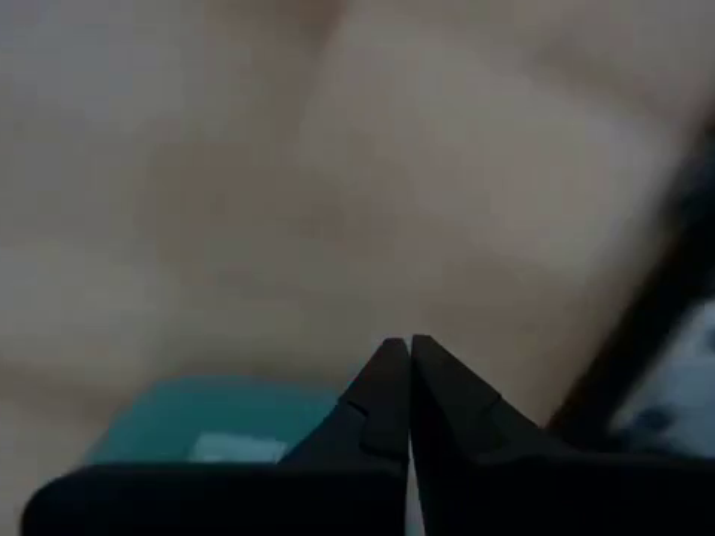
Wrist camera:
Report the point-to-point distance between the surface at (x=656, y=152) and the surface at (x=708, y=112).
1.6 cm

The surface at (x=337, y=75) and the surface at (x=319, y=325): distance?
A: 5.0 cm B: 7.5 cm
B

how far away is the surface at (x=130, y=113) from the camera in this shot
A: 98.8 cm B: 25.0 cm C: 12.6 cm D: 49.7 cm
C

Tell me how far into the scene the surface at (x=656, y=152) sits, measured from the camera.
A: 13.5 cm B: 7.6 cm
A

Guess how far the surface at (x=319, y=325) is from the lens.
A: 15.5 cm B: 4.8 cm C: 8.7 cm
A

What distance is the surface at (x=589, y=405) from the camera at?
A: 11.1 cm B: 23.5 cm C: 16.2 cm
C

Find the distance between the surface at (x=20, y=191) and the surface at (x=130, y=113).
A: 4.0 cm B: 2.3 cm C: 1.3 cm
A

